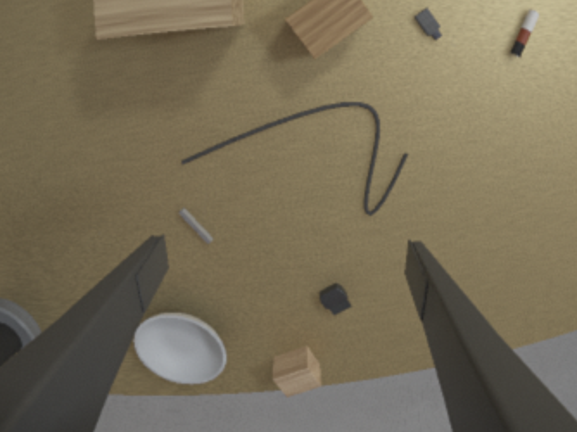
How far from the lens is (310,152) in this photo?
1.256 ft

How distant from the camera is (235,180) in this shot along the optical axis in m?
0.395

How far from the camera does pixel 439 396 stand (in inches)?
64.47

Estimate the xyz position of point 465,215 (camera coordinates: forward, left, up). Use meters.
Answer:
(0.407, -0.169, -0.002)

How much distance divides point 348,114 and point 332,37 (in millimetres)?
79

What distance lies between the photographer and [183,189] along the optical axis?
0.400m

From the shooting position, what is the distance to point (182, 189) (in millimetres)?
400

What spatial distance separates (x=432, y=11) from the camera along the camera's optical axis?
327 mm

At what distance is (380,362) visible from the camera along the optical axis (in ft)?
1.598

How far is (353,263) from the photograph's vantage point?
0.430 metres

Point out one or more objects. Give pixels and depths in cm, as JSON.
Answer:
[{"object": "bowl", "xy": [180, 348], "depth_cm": 47.7}, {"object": "block", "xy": [329, 18], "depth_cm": 29.9}, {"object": "battery", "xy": [524, 33], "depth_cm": 32.2}, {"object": "plug", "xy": [429, 23], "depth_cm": 32.7}]

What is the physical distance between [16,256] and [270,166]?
1.010 feet

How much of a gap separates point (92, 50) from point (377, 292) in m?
0.354

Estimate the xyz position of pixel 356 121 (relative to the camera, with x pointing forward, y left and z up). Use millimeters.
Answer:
(370, -58, 79)
